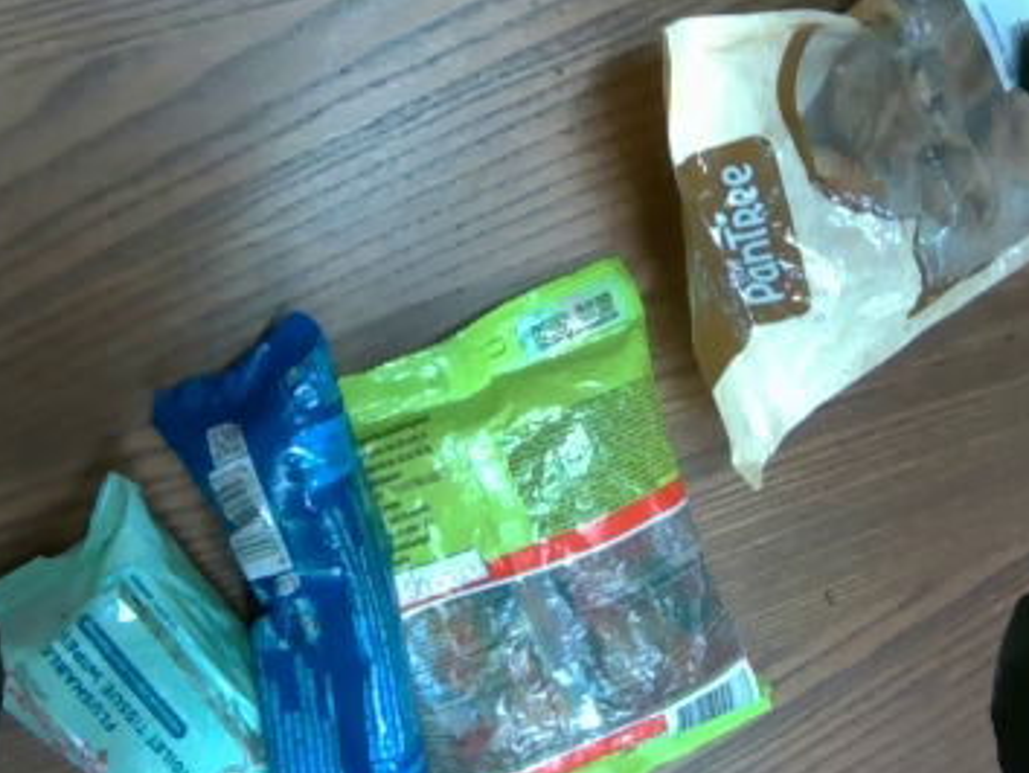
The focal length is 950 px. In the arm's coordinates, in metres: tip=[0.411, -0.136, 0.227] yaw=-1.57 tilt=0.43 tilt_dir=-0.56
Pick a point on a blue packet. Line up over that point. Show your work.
Blue packet: at (251, 422)
Where the gripper would land: (325, 358)
Gap right in the image ≈ -0.022 m
Gap up in the image ≈ -0.018 m
Image right, in the arm's axes = (cos(yaw), sin(yaw)) = (cos(-1.57), sin(-1.57)) = (0.001, -1.000)
Image up, in the arm's axes = (-sin(yaw), cos(yaw)) = (1.000, 0.001)
Move = gap right × image right + gap up × image up = -0.022 × (0.001, -1.000) + (-0.018) × (1.000, 0.001) = (-0.018, 0.022) m
Goal = tip + move = (0.411, -0.136) + (-0.018, 0.022) = (0.393, -0.114) m
Distance to move = √((-0.018)² + 0.022²) = 0.028 m
Lined up before the move (within 0.02 m)? 0.028 ≥ 0.02, so no
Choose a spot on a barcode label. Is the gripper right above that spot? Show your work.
Barcode label: at (574, 321)
Where the gripper would land: (325, 358)
Gap right in the image ≈ 0.088 m
Gap up in the image ≈ 0.009 m
Image right, in the arm's axes = (cos(yaw), sin(yaw)) = (cos(-1.57), sin(-1.57)) = (0.001, -1.000)
Image up, in the arm's axes = (-sin(yaw), cos(yaw)) = (1.000, 0.001)
Move = gap right × image right + gap up × image up = 0.088 × (0.001, -1.000) + 0.009 × (1.000, 0.001) = (0.009, -0.088) m
Goal = tip + move = (0.411, -0.136) + (0.009, -0.088) = (0.420, -0.224) m
Distance to move = √(0.009² + (-0.088)²) = 0.088 m
Lined up (within 0.02 m)? 0.088 ≥ 0.02, so no
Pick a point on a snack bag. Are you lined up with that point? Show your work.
Snack bag: at (126, 687)
Where the gripper would land: (325, 358)
Gap right in the image ≈ -0.059 m
Gap up in the image ≈ -0.097 m
Image right, in the arm's axes = (cos(yaw), sin(yaw)) = (cos(-1.57), sin(-1.57)) = (0.001, -1.000)
Image up, in the arm's axes = (-sin(yaw), cos(yaw)) = (1.000, 0.001)
Move = gap right × image right + gap up × image up = -0.059 × (0.001, -1.000) + (-0.097) × (1.000, 0.001) = (-0.097, 0.059) m
Goal = tip + move = (0.411, -0.136) + (-0.097, 0.059) = (0.314, -0.077) m
Distance to move = √((-0.097)² + 0.059²) = 0.114 m
Lined up (within 0.02 m)? 0.114 ≥ 0.02, so no
